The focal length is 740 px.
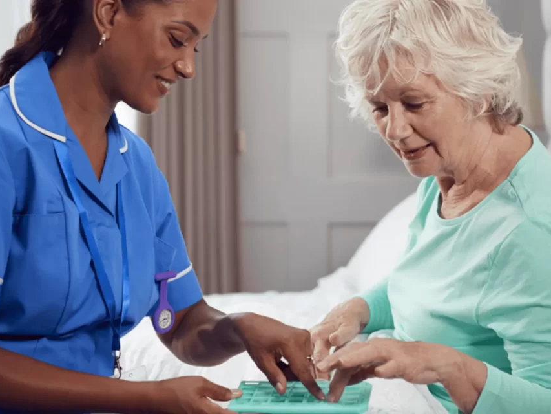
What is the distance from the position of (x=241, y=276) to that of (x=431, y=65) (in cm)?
203

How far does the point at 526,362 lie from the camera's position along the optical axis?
1147 millimetres

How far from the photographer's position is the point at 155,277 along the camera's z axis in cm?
132

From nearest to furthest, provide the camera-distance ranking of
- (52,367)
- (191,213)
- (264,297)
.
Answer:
(52,367)
(264,297)
(191,213)

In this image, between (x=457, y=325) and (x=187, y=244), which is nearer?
(x=457, y=325)

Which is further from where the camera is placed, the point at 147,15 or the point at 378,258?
the point at 378,258

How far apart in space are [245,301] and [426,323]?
0.80 meters

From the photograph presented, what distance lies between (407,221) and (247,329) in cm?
117

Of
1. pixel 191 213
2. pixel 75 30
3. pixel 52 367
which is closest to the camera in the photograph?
pixel 52 367

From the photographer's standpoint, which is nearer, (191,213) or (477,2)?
(477,2)

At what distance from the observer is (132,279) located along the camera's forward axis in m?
1.17

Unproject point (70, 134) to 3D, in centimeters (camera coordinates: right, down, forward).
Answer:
(-32, -11, 115)

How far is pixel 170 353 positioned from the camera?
1596 mm

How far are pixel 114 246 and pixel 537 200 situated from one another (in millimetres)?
678

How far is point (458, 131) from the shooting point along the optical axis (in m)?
1.31

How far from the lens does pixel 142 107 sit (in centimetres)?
117

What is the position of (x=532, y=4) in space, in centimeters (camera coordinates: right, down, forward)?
(102, -81, 296)

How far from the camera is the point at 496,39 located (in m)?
1.31

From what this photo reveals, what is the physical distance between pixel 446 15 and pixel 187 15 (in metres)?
0.46

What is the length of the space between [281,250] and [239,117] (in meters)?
0.61

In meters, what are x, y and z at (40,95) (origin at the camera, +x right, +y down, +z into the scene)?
(-0.36, -0.17, 1.14)

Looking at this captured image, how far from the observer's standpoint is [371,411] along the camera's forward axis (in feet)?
3.99

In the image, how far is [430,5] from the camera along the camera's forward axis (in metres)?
1.30
